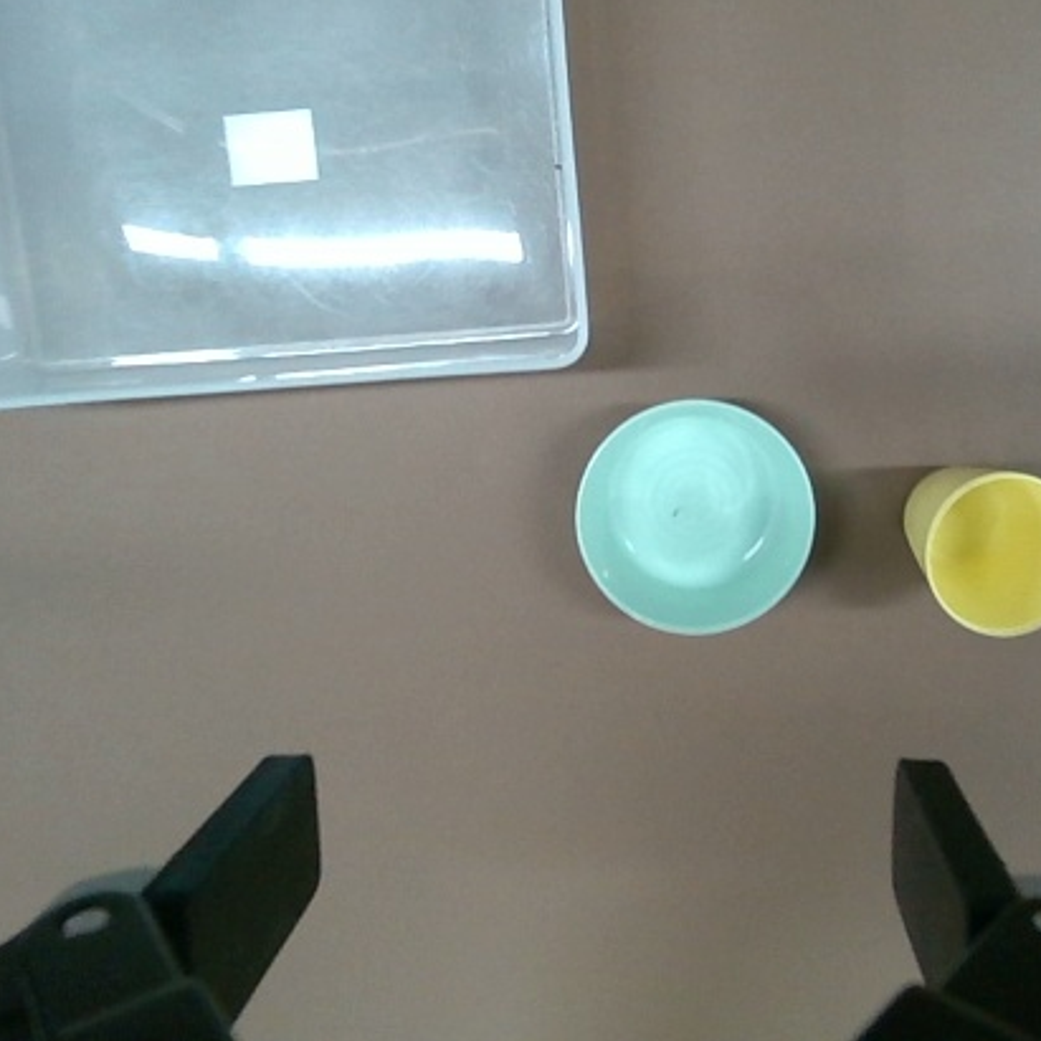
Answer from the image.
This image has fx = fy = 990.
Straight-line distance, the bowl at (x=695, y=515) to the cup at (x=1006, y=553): 16.4cm.
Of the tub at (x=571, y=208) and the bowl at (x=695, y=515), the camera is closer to the tub.
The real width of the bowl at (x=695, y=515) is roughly 12.4cm.
